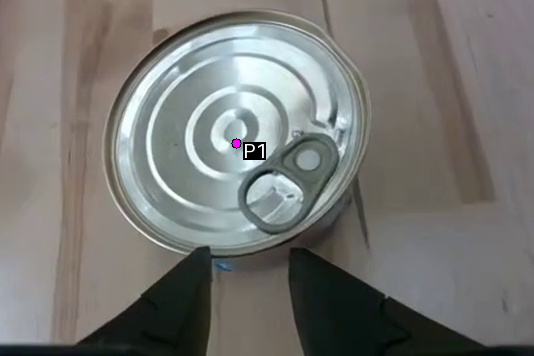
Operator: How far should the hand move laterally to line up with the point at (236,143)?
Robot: 4 mm to the left
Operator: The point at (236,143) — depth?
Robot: ~122 mm
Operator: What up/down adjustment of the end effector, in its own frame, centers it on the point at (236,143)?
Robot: 29 mm up
